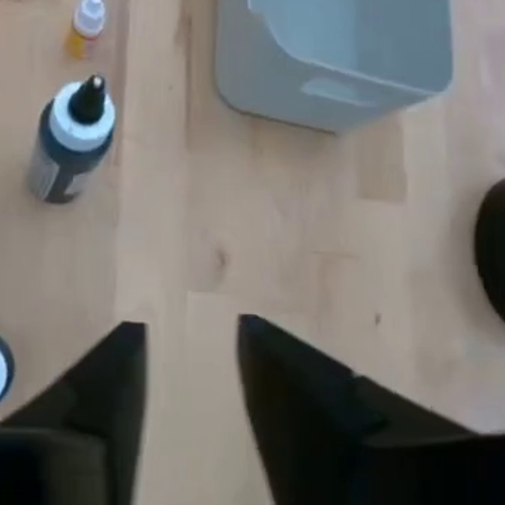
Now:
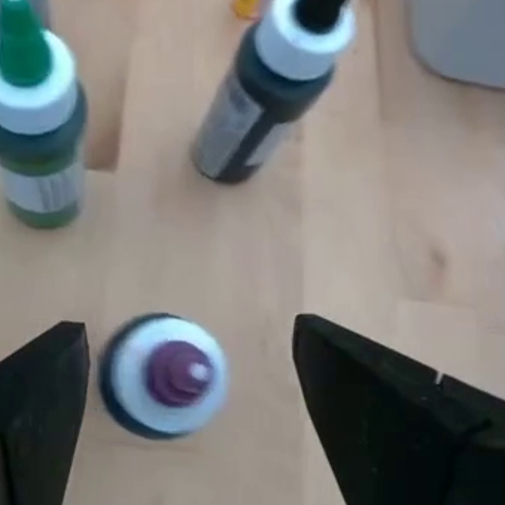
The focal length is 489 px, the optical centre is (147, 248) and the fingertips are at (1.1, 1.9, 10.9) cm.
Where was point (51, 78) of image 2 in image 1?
out of view
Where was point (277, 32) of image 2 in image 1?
[58, 122]
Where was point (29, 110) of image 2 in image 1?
out of view
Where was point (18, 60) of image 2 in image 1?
out of view
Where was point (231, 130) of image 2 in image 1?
[45, 174]
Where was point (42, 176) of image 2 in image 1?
out of view
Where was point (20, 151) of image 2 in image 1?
out of view
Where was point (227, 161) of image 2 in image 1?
[48, 192]
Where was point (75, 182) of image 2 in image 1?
out of view
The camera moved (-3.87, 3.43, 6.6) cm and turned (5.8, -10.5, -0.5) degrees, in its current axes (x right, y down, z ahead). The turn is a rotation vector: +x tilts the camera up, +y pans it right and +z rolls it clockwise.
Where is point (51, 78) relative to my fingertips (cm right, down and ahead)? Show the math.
Same point in image 1: out of view, so can't triangulate
Estimated depth ≈ 13.3 cm
Right of the camera = (x − centre x) × depth / focal length = (51 − 147) × 13.3 / 489 = -2.6 cm
Down from the camera = (y − centre y) × depth / focal length = (78 − 248) × 13.3 / 489 = -4.6 cm
Offset = (right, down, depth) − fingertips = (-2.6, -4.6, 13.3) − (1.1, 1.9, 10.9) = (-3.7, -6.5, 2.4) cm
Is that point where the fingertips would close? no
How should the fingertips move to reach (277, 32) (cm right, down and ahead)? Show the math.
Same point in image 1: (58, 122)
Lens distortion: small
With the camera's turn undone = (58, 122) rotated by (-5.8, 10.5, 0.5) degrees = (150, 175)
Shift in y = 175 − 32 = 143 px
Pixels from centre = 175 − 248 = -73 px
Depth = (focal length × move down − pixels from centre × move ahead) / shift = (489 × 3.43 − (-73) × 6.6) / 143 = (1677.27 − (-481.8)) / 143 = 2159.07 / 143 = 15.1 cm
Right of the camera = (x − centre x) × depth / focal length = (277 − 147) × 15.1 / 489 = 4.0 cm
Down from the camera = (y − centre y) × depth / focal length = (32 − 248) × 15.1 / 489 = -6.7 cm
Offset = (right, down, depth) − fingertips = (4.0, -6.7, 15.1) − (1.1, 1.9, 10.9) = (2.9, -8.6, 4.2) cm
Is that point where the fingertips would close? no
